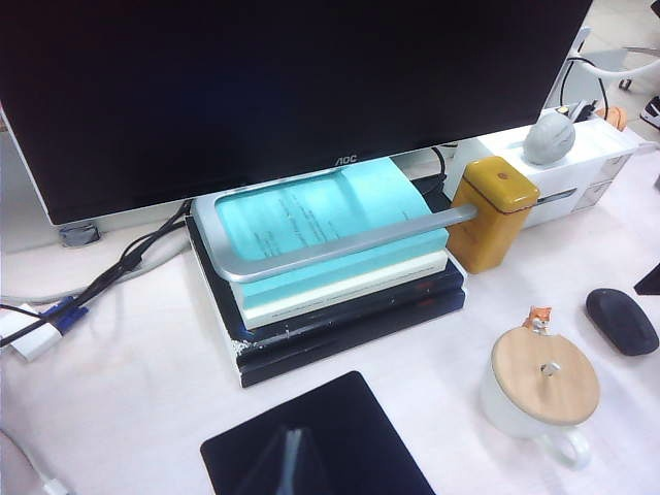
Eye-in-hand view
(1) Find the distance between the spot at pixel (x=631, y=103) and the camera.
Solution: 278.8 centimetres.
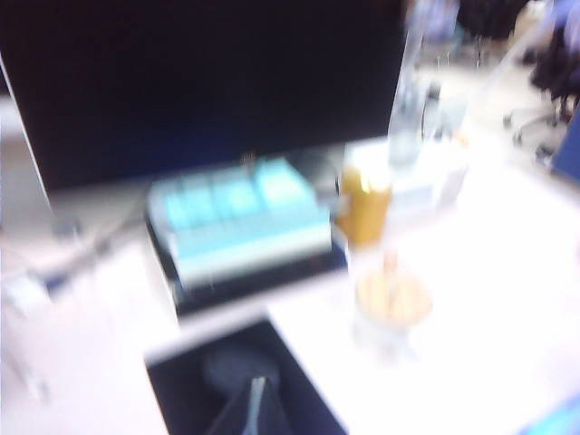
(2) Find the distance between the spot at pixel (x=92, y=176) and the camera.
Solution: 52.4 centimetres.
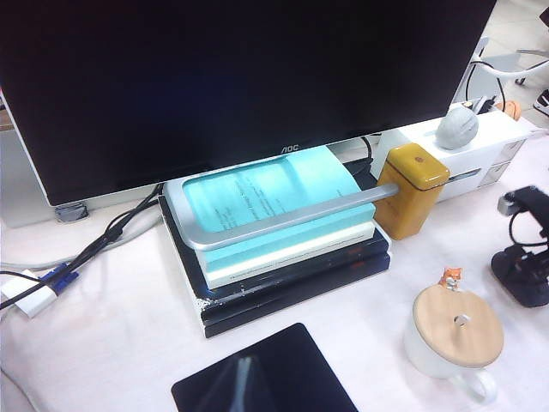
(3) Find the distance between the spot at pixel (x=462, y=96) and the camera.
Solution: 81.0 centimetres.
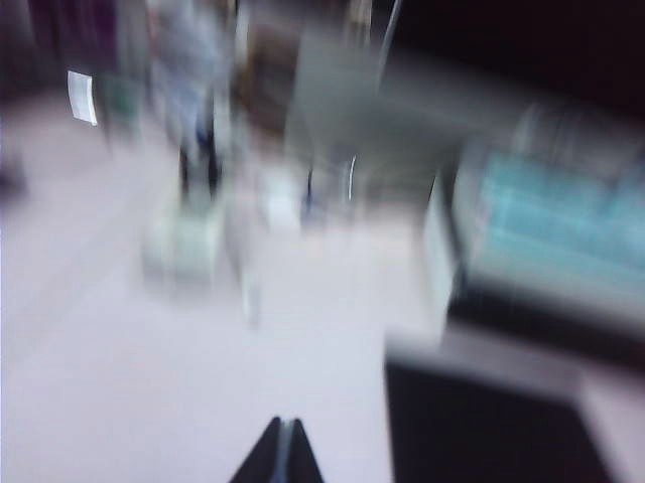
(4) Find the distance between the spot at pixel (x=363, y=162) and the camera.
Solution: 65.9 centimetres.
